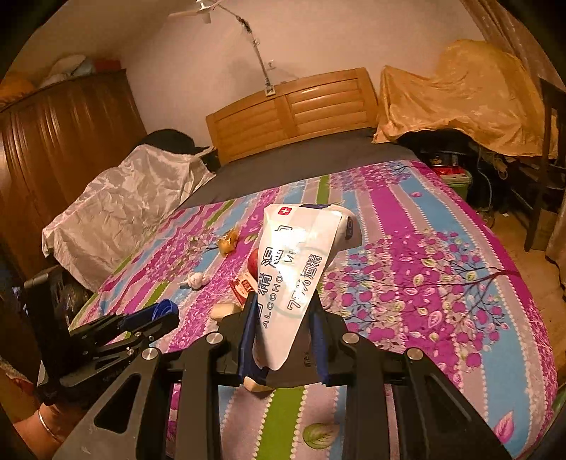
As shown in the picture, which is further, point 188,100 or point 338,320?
point 188,100

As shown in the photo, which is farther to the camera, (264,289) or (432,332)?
(432,332)

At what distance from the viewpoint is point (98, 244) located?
1.009 meters

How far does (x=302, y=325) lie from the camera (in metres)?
0.100

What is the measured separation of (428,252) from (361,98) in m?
1.581

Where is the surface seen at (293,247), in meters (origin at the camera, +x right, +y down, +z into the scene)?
(0.006, 0.003, 0.114)

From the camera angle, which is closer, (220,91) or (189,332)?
(189,332)

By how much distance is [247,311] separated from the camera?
10.0cm

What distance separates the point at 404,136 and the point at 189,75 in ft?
6.485

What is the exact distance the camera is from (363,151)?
3.545ft

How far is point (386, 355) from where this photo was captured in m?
0.069

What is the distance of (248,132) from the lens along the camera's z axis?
1764mm

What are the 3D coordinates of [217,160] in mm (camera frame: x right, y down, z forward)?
(-625, -783, 1928)

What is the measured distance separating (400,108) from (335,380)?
1484 millimetres

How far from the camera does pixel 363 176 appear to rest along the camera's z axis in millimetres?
797

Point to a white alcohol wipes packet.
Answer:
[295, 269]

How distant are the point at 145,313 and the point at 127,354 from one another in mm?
86

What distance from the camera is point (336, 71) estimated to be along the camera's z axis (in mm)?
1333

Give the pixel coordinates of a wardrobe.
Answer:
(64, 142)
